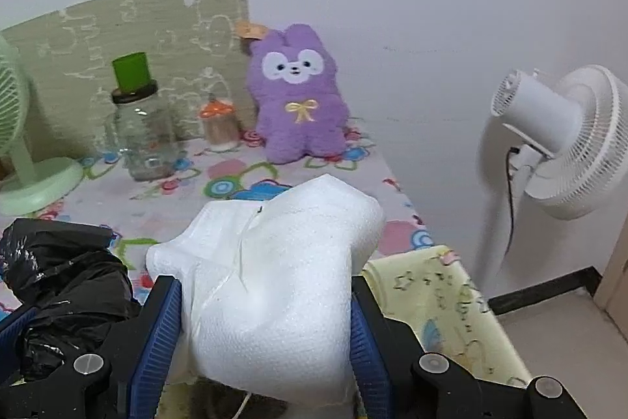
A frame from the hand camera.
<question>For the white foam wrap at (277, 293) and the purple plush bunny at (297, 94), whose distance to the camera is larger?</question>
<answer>The purple plush bunny lies farther out.</answer>
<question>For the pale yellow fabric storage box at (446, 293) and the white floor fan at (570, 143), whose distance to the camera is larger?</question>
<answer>The white floor fan lies farther out.</answer>
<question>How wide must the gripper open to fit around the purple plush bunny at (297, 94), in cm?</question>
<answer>Something like 12.7 cm.</answer>
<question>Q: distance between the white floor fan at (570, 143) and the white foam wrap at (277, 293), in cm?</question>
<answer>Straight line: 66.4 cm.</answer>
